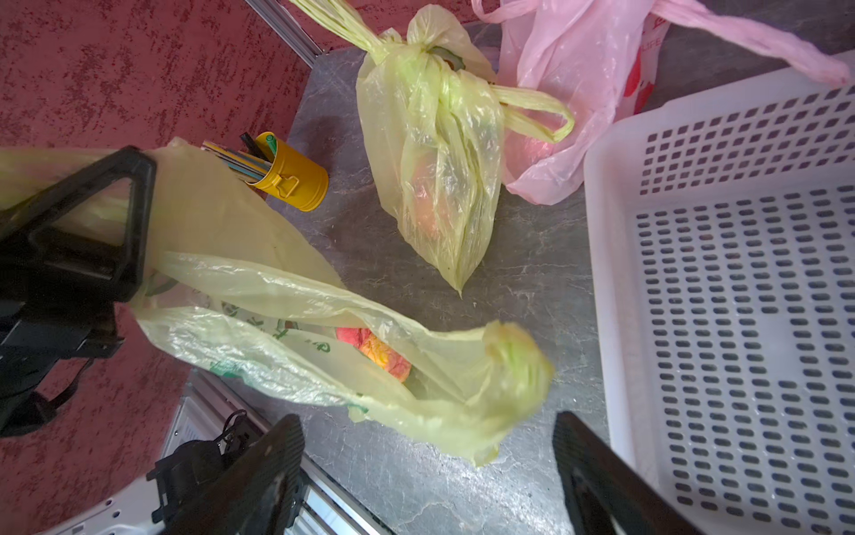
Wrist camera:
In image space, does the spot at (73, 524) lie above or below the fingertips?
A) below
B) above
A) below

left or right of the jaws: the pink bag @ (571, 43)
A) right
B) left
A) right

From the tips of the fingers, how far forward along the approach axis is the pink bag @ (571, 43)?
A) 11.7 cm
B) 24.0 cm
B) 24.0 cm

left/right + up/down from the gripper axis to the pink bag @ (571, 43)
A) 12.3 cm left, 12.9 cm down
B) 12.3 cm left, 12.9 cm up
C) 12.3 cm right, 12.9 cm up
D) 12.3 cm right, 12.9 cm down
C) 12.3 cm right, 12.9 cm up

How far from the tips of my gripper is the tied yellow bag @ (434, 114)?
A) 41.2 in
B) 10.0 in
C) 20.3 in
B) 10.0 in

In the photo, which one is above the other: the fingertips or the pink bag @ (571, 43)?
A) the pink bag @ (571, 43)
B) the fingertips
A) the pink bag @ (571, 43)

